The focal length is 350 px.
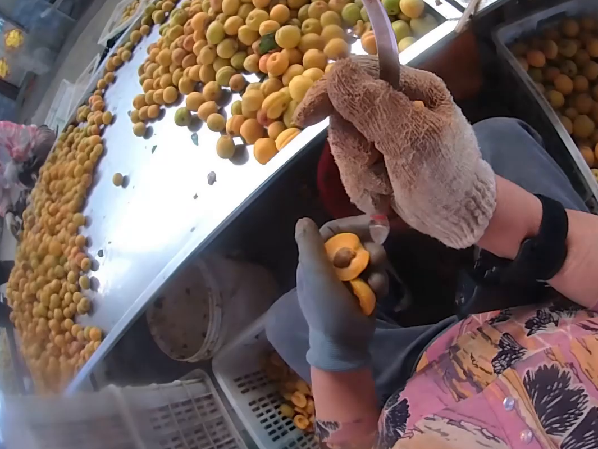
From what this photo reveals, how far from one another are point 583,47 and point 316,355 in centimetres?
79.1

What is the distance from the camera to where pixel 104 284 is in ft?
3.000

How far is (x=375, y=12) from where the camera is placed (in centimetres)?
14.0

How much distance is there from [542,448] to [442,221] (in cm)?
16.6

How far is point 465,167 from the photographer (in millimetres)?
164

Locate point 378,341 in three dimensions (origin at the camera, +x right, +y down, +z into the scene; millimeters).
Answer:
(104, 165, 457)

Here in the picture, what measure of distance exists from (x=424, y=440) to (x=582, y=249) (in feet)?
0.599

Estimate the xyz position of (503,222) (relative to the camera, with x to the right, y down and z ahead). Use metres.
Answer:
(0.116, 0.000, 0.174)

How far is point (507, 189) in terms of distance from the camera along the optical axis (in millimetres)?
178

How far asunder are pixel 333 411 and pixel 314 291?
4.74 inches

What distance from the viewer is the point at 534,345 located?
191mm

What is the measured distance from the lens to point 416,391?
0.864 ft

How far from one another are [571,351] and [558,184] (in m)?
0.287

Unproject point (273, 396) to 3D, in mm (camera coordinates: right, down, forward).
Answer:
(-89, 446, 834)

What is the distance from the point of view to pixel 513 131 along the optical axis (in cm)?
37.6

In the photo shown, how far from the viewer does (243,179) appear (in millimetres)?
638

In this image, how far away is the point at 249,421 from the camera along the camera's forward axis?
715 mm
